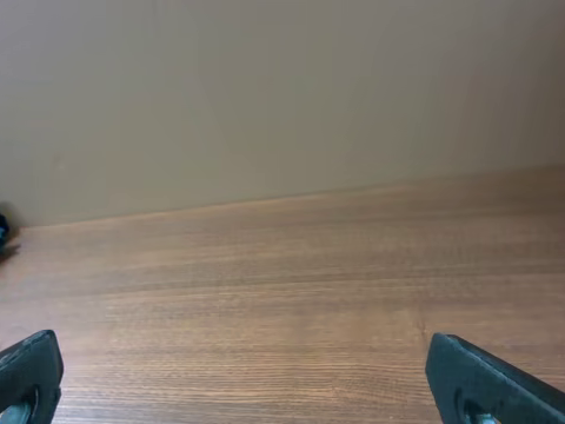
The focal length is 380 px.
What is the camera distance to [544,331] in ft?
1.05

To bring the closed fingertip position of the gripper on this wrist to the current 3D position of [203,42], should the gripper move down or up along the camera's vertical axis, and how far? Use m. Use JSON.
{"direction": "up", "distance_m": 0.272}

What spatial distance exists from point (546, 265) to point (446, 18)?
1.061ft

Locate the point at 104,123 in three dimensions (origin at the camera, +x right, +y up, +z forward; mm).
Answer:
(-288, 143, 593)

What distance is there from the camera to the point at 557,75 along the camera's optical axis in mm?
532

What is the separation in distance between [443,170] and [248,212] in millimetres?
307

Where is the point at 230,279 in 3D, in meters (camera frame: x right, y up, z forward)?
(-0.063, -0.080, 0.450)

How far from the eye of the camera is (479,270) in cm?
40.1

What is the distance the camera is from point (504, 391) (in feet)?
0.24

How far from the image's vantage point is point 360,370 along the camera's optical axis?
0.31 metres

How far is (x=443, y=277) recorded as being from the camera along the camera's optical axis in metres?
0.40

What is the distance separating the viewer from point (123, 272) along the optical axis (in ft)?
1.64

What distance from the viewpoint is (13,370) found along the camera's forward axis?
7.1 cm

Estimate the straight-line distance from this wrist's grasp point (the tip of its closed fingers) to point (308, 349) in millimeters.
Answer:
260

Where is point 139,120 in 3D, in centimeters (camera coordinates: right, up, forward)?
(-22.7, 14.5, 58.8)

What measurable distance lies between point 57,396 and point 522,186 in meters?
0.60

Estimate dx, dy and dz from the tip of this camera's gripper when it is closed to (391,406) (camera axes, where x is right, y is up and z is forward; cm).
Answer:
(8.5, -10.5, 18.5)

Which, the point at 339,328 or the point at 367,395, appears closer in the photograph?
the point at 367,395

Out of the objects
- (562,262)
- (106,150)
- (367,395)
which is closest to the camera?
(367,395)

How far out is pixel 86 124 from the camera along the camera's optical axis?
59.5cm

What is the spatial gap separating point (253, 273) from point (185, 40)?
0.34 meters

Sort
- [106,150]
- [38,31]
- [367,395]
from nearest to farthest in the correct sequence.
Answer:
1. [367,395]
2. [38,31]
3. [106,150]

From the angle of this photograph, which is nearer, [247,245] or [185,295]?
[185,295]

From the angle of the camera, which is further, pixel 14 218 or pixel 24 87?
pixel 14 218

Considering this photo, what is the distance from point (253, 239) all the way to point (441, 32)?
1.208 ft

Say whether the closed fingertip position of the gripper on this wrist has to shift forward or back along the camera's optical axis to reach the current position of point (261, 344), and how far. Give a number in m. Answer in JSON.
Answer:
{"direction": "forward", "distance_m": 0.257}

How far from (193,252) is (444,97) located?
0.41 metres
